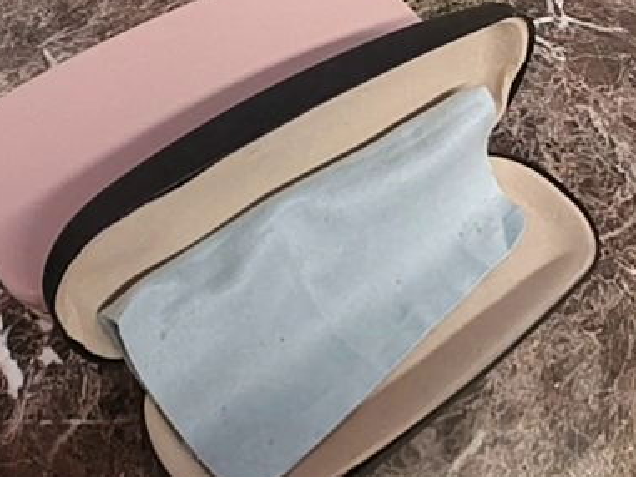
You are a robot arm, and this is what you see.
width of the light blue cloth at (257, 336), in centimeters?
6.2 cm.
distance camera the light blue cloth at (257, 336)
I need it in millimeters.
156 mm.
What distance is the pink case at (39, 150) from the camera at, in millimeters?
143 mm.
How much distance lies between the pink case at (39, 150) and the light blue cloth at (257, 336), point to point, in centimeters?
8.3 cm.
